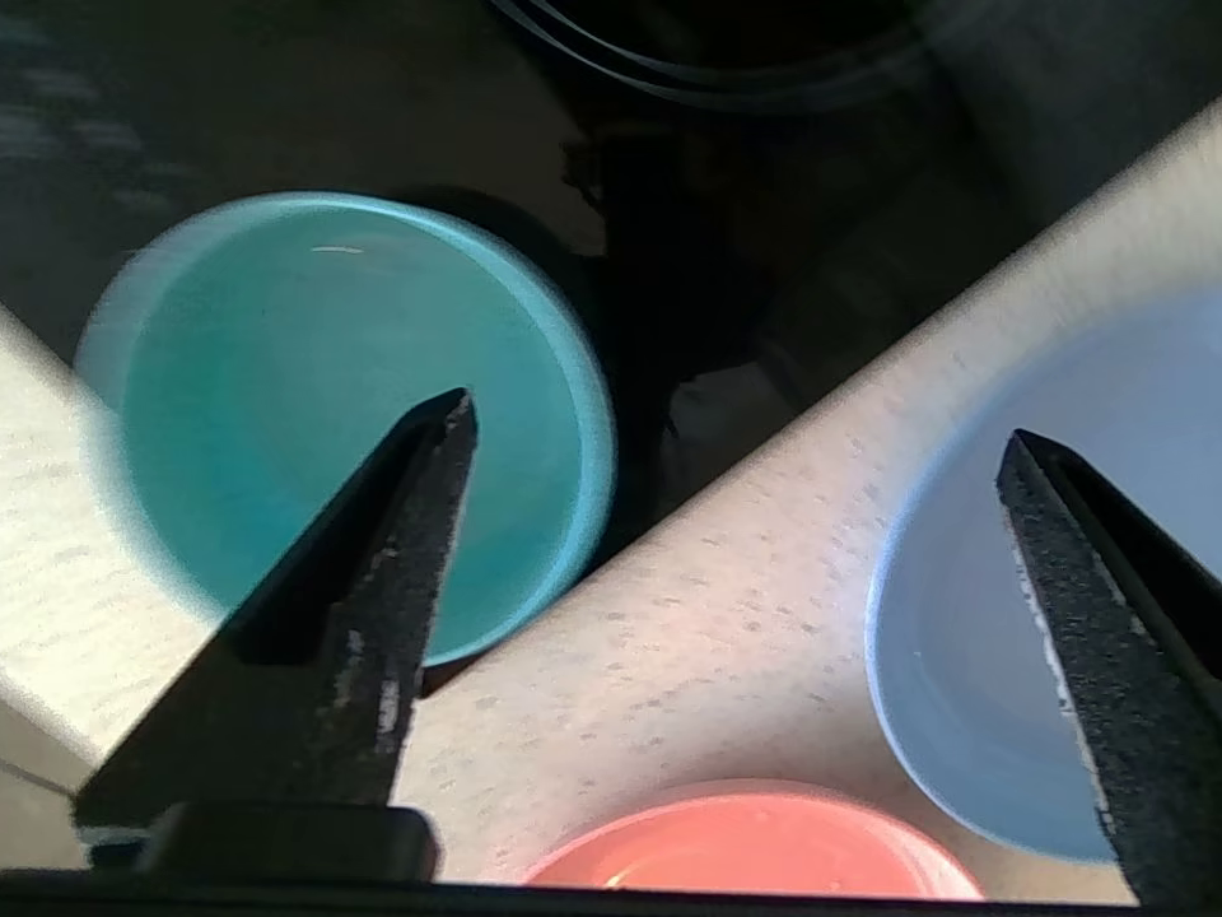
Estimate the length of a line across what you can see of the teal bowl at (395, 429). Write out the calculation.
Physical span ≈ 15.5 cm
Endpoints: (73, 361), (615, 477)
Span in the image = √((615 − 73)² + (477 − 361)²) = 554 px
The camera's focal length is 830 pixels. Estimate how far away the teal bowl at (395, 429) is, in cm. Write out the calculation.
Distance from the camera = focal length × physical span ÷ span in the image = 830 × 15.5 ÷ 554 = 23.2 cm
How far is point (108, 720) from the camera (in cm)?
27.4
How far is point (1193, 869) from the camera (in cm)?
7.4
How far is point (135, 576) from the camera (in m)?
0.260
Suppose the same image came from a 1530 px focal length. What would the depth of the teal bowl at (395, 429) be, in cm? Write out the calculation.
Distance from the camera = focal length × physical span ÷ span in the image = 1530 × 15.5 ÷ 554 = 42.8 cm
